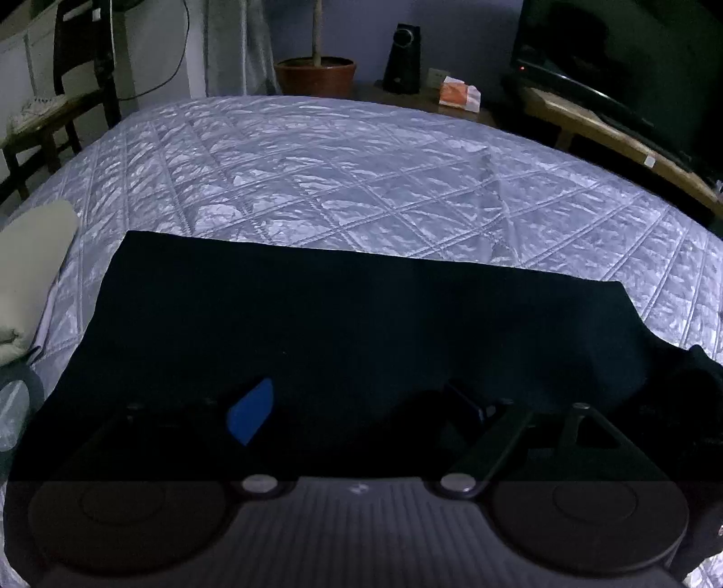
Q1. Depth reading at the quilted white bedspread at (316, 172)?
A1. 29.1 cm

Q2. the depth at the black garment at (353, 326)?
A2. 17.4 cm

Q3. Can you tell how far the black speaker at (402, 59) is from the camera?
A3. 83.3 cm

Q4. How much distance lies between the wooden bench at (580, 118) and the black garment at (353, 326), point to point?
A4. 93.2 cm

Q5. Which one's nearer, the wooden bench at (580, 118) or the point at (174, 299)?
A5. the point at (174, 299)

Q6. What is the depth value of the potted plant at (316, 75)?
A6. 75.1 cm

